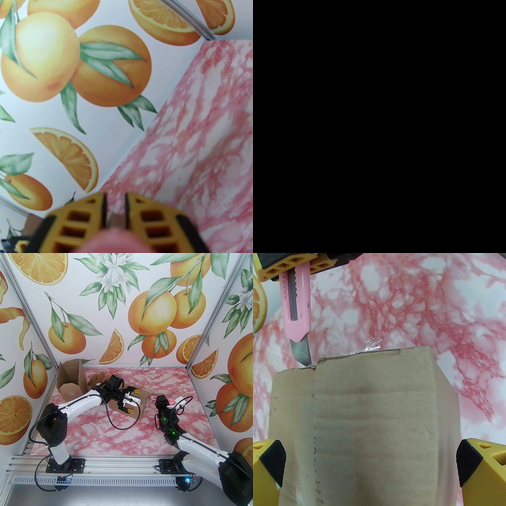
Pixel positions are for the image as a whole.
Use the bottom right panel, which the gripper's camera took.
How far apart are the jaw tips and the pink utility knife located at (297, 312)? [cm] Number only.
10.4
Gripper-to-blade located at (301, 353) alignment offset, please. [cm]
left: 4.6 and up: 1.5
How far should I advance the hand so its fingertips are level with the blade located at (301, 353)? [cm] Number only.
7.7
